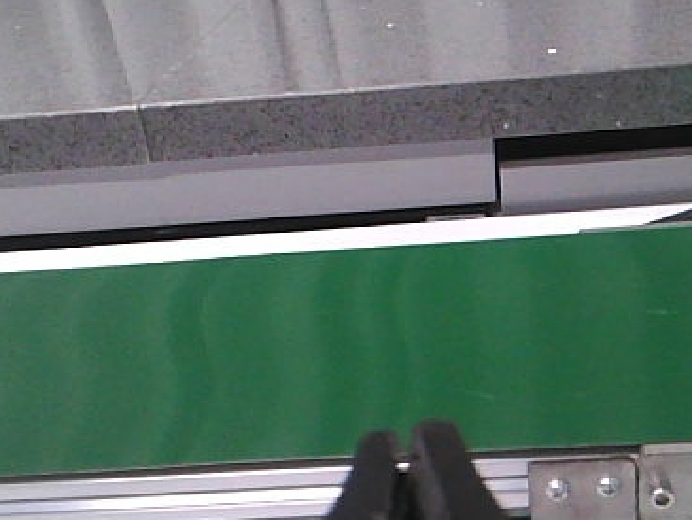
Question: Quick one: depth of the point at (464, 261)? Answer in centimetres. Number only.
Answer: 41.2

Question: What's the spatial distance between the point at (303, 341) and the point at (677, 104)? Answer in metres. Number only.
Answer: 0.317

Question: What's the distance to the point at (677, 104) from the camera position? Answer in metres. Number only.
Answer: 0.561

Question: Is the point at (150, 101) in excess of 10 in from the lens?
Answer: yes

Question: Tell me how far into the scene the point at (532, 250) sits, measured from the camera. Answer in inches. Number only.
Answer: 16.3

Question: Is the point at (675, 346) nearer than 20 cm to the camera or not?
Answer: no

